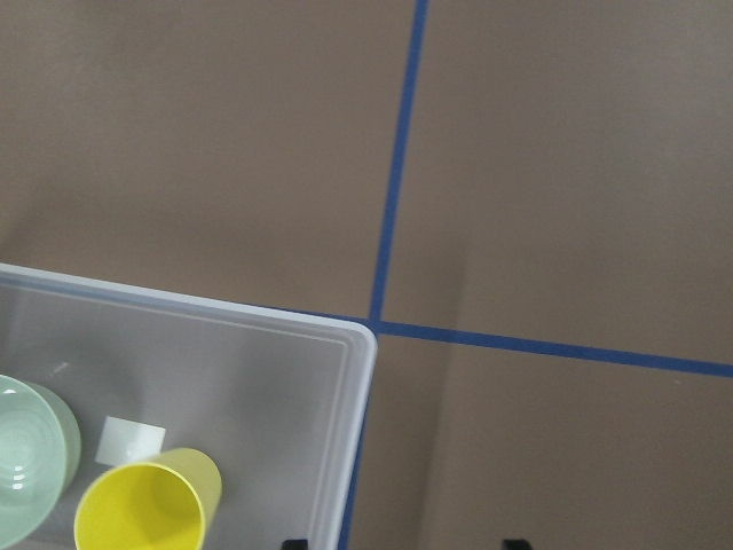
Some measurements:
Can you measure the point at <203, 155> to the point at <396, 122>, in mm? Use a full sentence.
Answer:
Taking depth into account, the point at <203, 155> and the point at <396, 122> are 154 millimeters apart.
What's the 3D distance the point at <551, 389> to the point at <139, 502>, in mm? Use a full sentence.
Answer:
The distance from the point at <551, 389> to the point at <139, 502> is 314 millimeters.
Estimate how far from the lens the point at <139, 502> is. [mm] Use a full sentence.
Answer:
Seen from the camera, the point at <139, 502> lies at a depth of 376 millimeters.
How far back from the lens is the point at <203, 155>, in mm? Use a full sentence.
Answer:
The distance between the lens and the point at <203, 155> is 416 millimeters.
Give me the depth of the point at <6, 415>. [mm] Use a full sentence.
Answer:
In camera coordinates, the point at <6, 415> has a depth of 396 millimeters.
